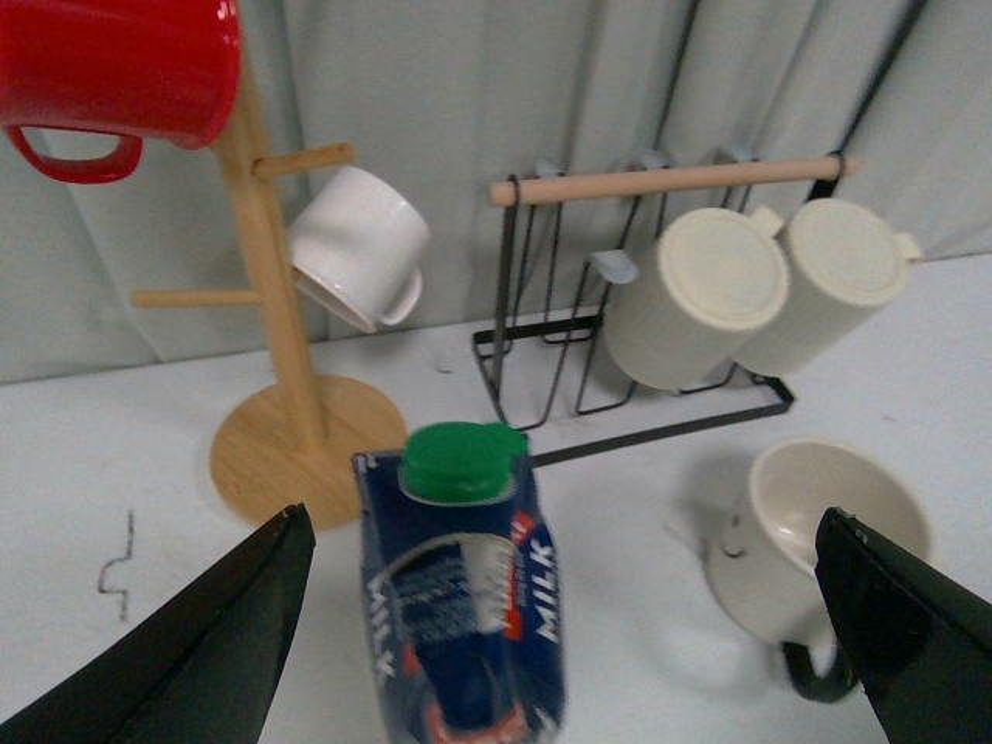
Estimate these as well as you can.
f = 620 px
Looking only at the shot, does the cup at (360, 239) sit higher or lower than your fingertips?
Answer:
The cup at (360, 239) is higher in the shot.
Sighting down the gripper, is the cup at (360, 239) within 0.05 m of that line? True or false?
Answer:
False
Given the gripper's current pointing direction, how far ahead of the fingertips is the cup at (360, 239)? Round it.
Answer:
The remaining forward travel before the fingers are even with the cup at (360, 239) is 0.24 m.
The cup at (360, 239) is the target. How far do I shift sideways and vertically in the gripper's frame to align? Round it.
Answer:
In the tool frame, pointing the fingers straight at the cup at (360, 239) calls for a shift of 0.08 m to the left and 0.03 m down.
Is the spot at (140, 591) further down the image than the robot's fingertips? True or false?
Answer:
True.
